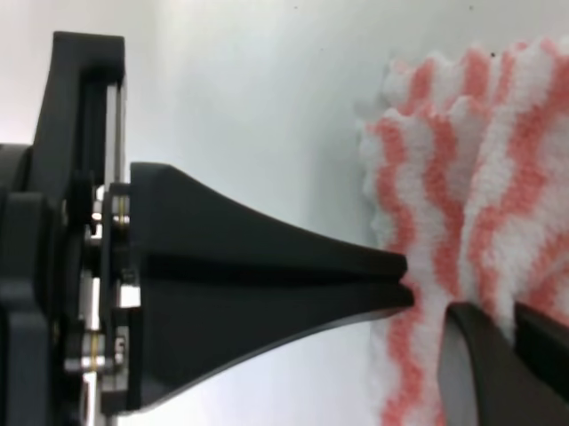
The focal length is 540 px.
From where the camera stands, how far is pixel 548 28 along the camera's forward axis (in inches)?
5.09

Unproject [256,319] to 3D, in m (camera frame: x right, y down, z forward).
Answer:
(-0.004, 0.019, 0.113)

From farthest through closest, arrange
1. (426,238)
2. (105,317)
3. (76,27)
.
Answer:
(76,27)
(426,238)
(105,317)

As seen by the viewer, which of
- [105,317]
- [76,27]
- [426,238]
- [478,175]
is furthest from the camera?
[76,27]

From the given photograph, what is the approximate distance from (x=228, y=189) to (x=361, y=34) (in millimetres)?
63

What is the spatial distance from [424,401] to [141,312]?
3.60 inches

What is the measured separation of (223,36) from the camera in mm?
174

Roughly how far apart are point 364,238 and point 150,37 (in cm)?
10.2

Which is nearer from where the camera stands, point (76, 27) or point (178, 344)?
point (178, 344)

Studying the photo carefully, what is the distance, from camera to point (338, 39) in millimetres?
155

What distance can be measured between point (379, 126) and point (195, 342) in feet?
0.276

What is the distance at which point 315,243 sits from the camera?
122mm

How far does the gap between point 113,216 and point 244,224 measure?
0.028 m

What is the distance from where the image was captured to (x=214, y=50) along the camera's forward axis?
176 millimetres

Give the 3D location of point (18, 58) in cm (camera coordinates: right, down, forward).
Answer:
(-10.4, -6.9, 22.1)

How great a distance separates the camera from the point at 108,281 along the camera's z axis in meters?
0.107

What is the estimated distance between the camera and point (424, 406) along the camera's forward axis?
0.512 feet

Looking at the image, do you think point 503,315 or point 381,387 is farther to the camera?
point 381,387

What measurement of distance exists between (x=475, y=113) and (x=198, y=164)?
0.290 feet

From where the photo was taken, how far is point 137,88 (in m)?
0.193

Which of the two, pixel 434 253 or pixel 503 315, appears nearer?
pixel 503 315

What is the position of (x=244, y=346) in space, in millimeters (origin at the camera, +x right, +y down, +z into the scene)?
(-6, 24, 110)

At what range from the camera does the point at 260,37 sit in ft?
0.549
